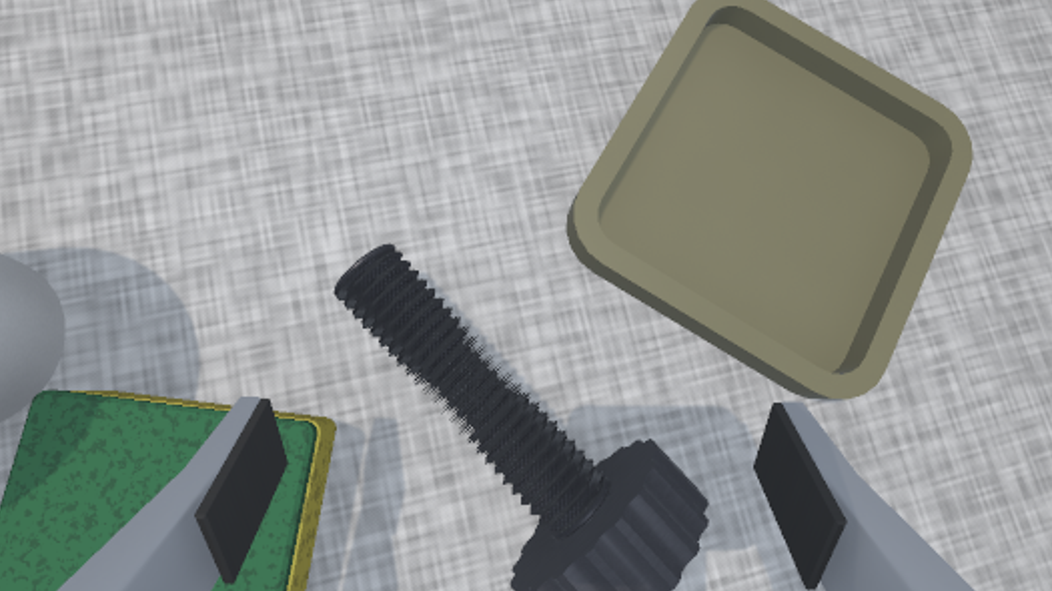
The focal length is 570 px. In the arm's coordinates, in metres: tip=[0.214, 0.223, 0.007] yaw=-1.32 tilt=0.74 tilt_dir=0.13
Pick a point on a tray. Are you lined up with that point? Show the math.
Tray: at (774, 195)
Where the gripper would land if lowered straight down: (508, 425)
Gap right in the image: about 0.087 m
Gap up in the image: about 0.071 m
Image right, in the arm's axes = (cos(yaw), sin(yaw)) = (cos(-1.32), sin(-1.32)) = (0.248, -0.969)
Image up, in the arm's axes = (-sin(yaw), cos(yaw)) = (0.969, 0.248)
Move = gap right * image right + gap up * image up = 0.087 * (0.248, -0.969) + 0.071 * (0.969, 0.248) = (0.090, -0.067) m
Target = tip + move = (0.214, 0.223) + (0.090, -0.067) = (0.304, 0.156) m
Length of the move = sqrt(0.090^2 + (-0.067)^2) = 0.112 m
Lined up (within 0.02 m)? 0.112 >= 0.02, so no
